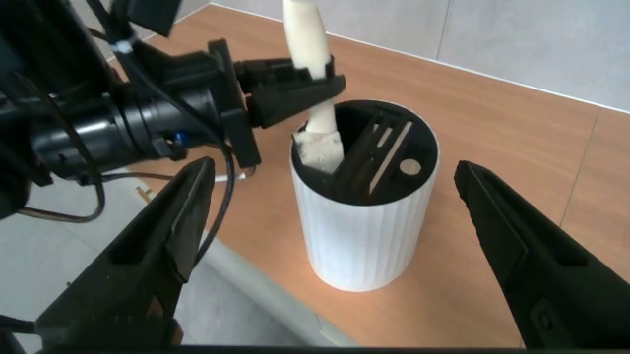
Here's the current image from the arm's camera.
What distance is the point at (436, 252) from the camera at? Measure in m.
0.464m
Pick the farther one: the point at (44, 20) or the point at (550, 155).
the point at (550, 155)
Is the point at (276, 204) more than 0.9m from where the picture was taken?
nope
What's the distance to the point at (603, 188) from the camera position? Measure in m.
0.503m
